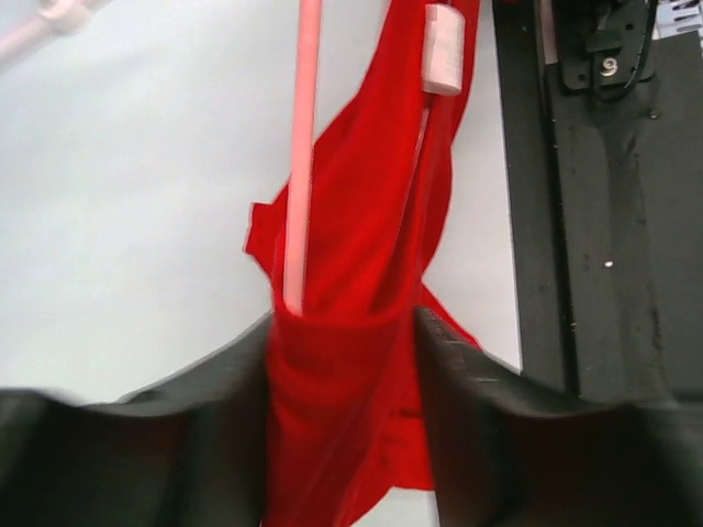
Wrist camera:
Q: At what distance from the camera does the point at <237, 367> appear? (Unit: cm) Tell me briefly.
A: Around 9.3 centimetres.
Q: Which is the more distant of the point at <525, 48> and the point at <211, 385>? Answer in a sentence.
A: The point at <525, 48> is the farther one.
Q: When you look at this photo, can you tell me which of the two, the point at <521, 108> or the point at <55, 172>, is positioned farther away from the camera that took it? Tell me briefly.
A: Looks like the point at <55, 172>.
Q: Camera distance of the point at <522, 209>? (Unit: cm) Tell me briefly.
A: Somewhere near 37.7 centimetres.
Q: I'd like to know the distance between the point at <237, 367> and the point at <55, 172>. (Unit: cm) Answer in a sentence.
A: I'd say 57.3 centimetres.
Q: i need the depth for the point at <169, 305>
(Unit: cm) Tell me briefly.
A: About 45.3 centimetres.
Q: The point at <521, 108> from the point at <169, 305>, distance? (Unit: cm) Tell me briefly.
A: Around 40.1 centimetres.
